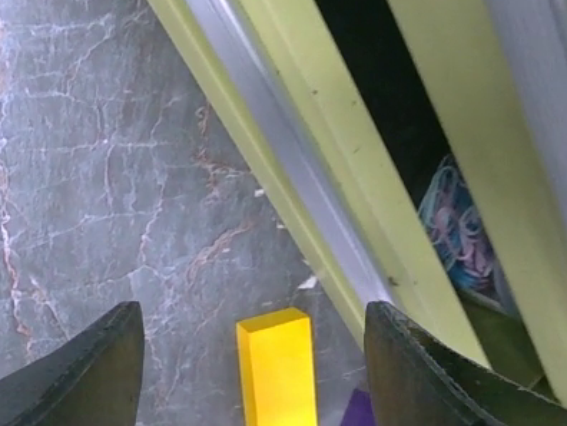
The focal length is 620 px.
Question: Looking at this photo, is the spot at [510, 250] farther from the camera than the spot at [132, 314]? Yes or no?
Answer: Yes.

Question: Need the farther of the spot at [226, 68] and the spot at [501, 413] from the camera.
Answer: The spot at [226, 68].

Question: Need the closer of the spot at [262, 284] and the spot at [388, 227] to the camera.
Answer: The spot at [388, 227].

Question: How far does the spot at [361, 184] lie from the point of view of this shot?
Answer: 14.4cm.

